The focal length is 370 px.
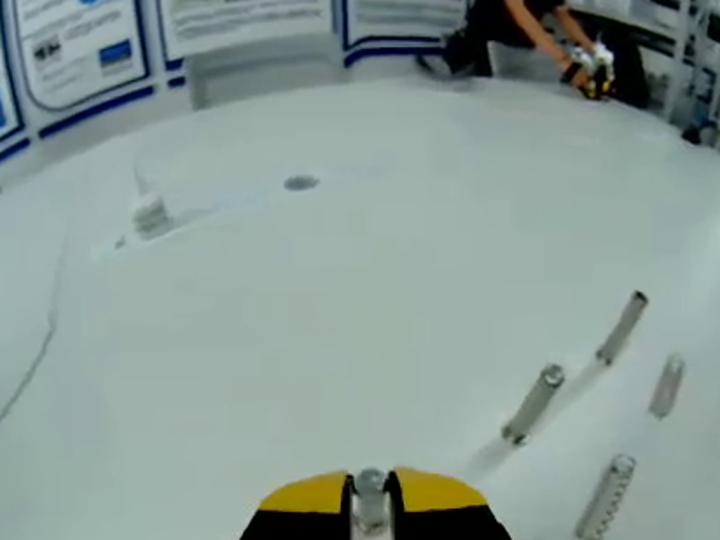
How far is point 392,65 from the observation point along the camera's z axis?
83.75 inches

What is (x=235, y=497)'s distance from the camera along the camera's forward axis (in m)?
0.152

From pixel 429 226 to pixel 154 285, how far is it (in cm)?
25.0

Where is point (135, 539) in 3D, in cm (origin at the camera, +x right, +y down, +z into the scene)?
(-11.6, 13.4, 12.6)

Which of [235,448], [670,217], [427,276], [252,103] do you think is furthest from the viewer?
[252,103]

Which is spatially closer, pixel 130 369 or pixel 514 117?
pixel 130 369

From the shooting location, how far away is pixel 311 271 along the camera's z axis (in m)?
0.289

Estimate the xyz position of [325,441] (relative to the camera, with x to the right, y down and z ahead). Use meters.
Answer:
(-0.018, 0.089, 0.179)

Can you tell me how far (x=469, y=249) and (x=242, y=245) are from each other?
0.654 ft

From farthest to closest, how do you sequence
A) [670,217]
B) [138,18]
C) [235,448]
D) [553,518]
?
1. [138,18]
2. [670,217]
3. [235,448]
4. [553,518]

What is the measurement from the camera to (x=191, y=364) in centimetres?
21.8

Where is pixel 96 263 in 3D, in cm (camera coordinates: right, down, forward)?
(-26.9, -1.3, 31.1)

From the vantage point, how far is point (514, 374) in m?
0.208

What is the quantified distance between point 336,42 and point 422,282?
90.9cm

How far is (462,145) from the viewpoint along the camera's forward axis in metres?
0.515

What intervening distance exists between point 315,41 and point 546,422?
102.2 centimetres

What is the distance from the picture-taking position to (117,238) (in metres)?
0.343

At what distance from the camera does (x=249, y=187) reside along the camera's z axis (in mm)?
414

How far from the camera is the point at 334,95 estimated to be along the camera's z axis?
0.803 m

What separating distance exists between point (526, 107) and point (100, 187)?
905mm

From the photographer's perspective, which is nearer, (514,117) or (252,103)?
(514,117)

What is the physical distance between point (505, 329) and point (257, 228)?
236 mm

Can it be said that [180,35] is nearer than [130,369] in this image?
No
